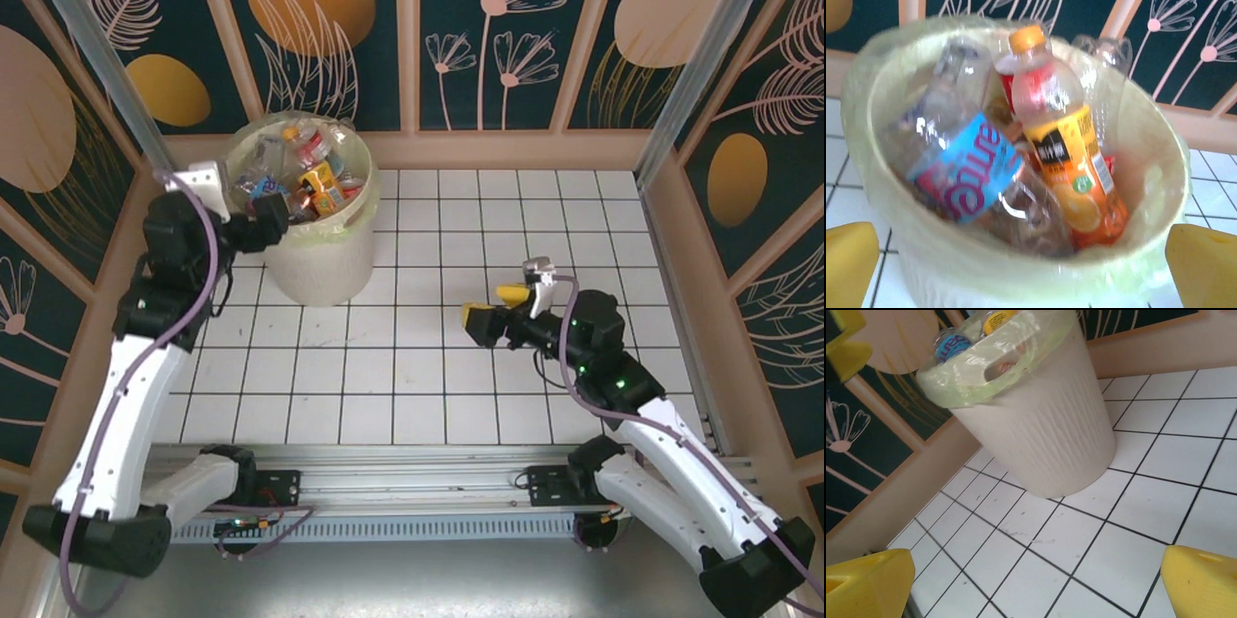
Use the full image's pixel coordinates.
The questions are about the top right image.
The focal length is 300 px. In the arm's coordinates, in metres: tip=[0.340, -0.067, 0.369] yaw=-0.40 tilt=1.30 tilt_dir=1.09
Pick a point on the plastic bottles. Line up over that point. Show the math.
Plastic bottles: pixel (1003, 150)
Where the gripper would land: (984, 304)
Error right in the image ≈ 0.005 m
Error up in the image ≈ 0.098 m
Image right, in the arm's axes = (cos(yaw), sin(yaw)) = (cos(-0.40), sin(-0.40)) = (0.921, -0.389)
Image up, in the arm's axes = (-sin(yaw), cos(yaw)) = (0.389, 0.921)
Move = error right × image right + error up × image up = 0.005 × (0.921, -0.389) + 0.098 × (0.389, 0.921) = (0.043, 0.088) m
New position = tip + move = (0.340, -0.067) + (0.043, 0.088) = (0.383, 0.021) m
Distance to move = √(0.043² + 0.088²) = 0.098 m
Already lined up (within 0.02 m)? 0.098 ≥ 0.02, so no
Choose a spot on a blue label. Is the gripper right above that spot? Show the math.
Blue label: pixel (967, 176)
Where the gripper would land: (984, 304)
Error right in the image ≈ -0.017 m
Error up in the image ≈ 0.074 m
Image right, in the arm's axes = (cos(yaw), sin(yaw)) = (cos(-0.40), sin(-0.40)) = (0.921, -0.389)
Image up, in the arm's axes = (-sin(yaw), cos(yaw)) = (0.389, 0.921)
Move = error right × image right + error up × image up = -0.017 × (0.921, -0.389) + 0.074 × (0.389, 0.921) = (0.013, 0.075) m
New position = tip + move = (0.340, -0.067) + (0.013, 0.075) = (0.353, 0.008) m
Distance to move = √(0.013² + 0.075²) = 0.076 m
Lined up (within 0.02 m)? 0.076 ≥ 0.02, so no
